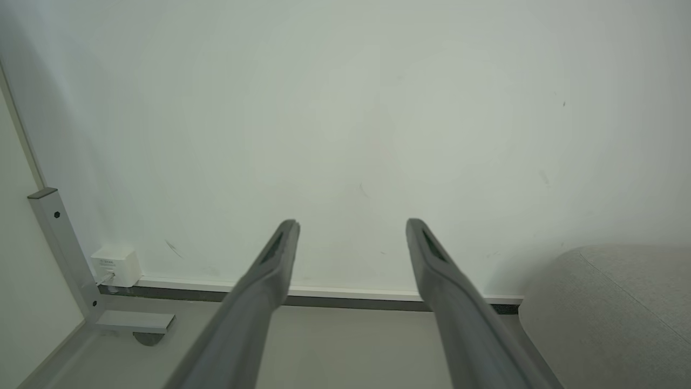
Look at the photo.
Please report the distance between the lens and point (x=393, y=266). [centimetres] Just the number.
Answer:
68.3
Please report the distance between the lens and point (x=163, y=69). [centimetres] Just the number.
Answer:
48.3
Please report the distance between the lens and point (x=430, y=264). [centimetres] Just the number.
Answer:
8.0
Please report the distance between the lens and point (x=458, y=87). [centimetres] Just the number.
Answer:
51.2
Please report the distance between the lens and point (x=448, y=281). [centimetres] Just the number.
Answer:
7.4
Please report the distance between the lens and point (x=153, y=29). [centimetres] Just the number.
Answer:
45.6
